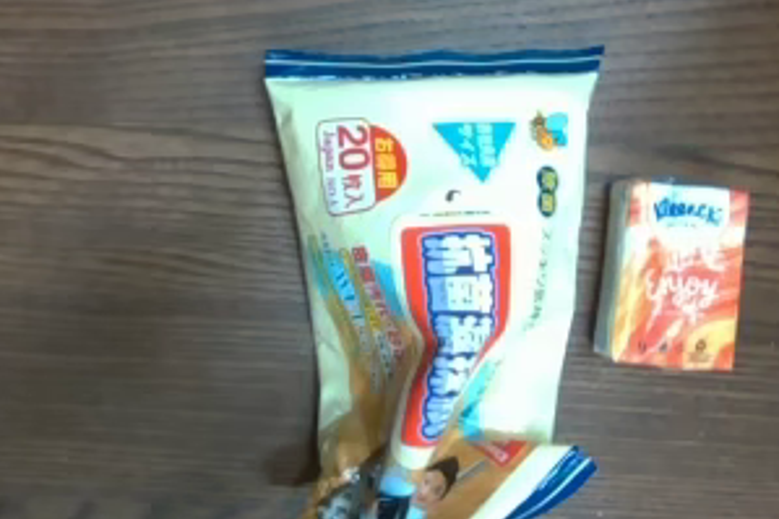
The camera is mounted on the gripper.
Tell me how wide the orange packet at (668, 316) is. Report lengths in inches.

Roughly 2.1 inches.

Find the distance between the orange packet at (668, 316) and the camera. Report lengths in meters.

Roughly 0.340 meters.

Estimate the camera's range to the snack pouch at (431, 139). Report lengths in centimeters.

Roughly 32.8 centimeters.

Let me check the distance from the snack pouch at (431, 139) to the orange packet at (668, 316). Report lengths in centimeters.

Roughly 12.0 centimeters.

